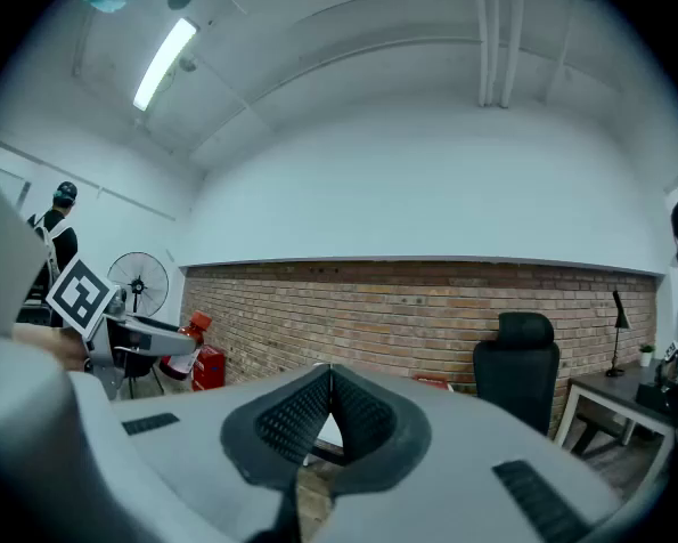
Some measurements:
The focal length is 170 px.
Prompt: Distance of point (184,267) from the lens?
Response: 1.96 metres

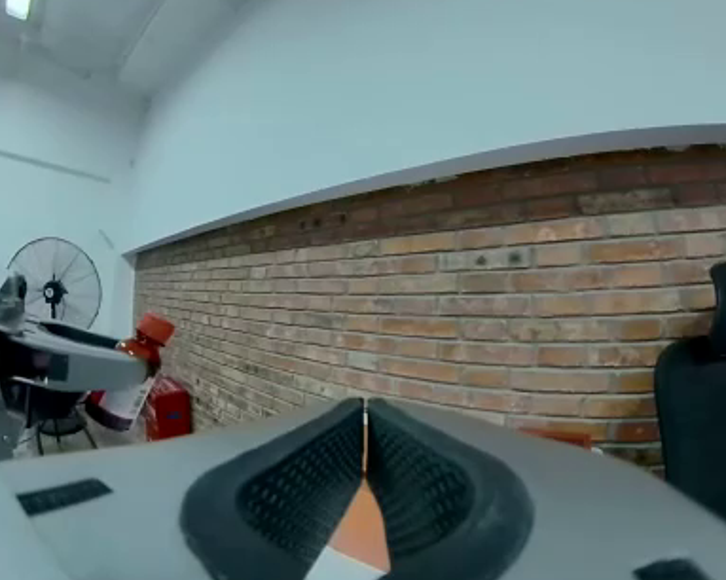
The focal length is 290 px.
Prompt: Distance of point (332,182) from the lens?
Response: 0.75 metres

